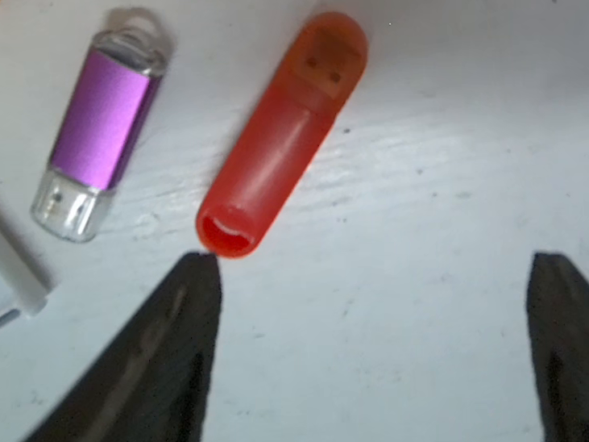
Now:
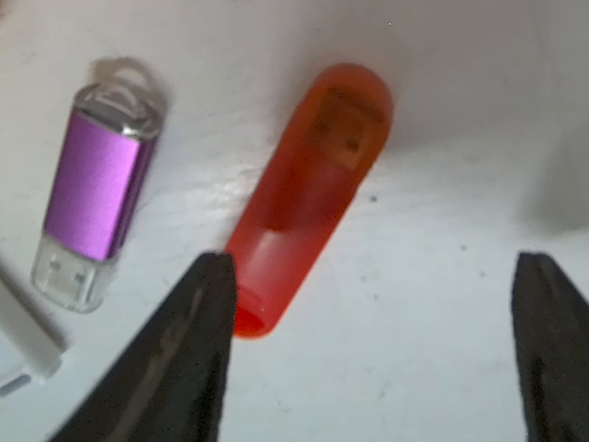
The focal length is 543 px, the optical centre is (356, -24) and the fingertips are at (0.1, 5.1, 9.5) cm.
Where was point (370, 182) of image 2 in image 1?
[347, 111]
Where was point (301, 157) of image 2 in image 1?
[291, 88]
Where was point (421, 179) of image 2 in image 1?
[386, 112]
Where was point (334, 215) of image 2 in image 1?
[316, 141]
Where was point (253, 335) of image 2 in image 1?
[238, 254]
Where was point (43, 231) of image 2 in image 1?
[48, 166]
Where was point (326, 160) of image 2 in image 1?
[313, 90]
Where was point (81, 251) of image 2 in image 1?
[85, 182]
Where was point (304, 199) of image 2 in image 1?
[290, 129]
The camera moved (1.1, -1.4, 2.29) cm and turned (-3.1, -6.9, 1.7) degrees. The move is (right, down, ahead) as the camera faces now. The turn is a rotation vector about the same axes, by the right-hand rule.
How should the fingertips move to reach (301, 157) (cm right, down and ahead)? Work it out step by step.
Match in image 1: (291, 88)
Lens distortion: small
Corrected for the turn = (291, 88) rotated by (3.1, 6.9, -1.7) degrees = (360, 58)
Disparity in y = 58 - 157 = -99 px
Pixels from centre = 58 - (-24) = 82 px
Depth = (focal length · move down - pixels from centre · move ahead) / disparity = (543 · (-1.4) - 82 · 2.29) / (-99) = (-760.2 - 187.78) / (-99) = -947.98 / (-99) = 9.6 cm
Right of the camera ≈ -1.0 cm
Down from the camera ≈ 3.0 cm
Offset = (right, down, depth) - fingertips = (-1.0, 3.0, 9.6) - (0.1, 5.1, 9.5) = (-1.1, -2.1, 0.1) cm
Between the fingers? no
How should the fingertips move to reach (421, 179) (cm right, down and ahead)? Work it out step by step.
Match in image 1: (386, 112)
Lens distortion: small
Corrected for the turn = (386, 112) rotated by (3.1, 6.9, -1.7) degrees = (455, 81)
Disparity in y = 81 - 179 = -98 px
Pixels from centre = 81 - (-24) = 105 px
Depth = (focal length · move down - pixels from centre · move ahead) / disparity = (543 · (-1.4) - 105 · 2.29) / (-98) = (-760.2 - 240.45) / (-98) = -1000.65 / (-98) = 10.2 cm
Right of the camera ≈ 1.2 cm
Down from the camera ≈ 3.6 cm
Offset = (right, down, depth) - fingertips = (1.2, 3.6, 10.2) - (0.1, 5.1, 9.5) = (1.1, -1.5, 0.7) cm
Between the fingers? maybe
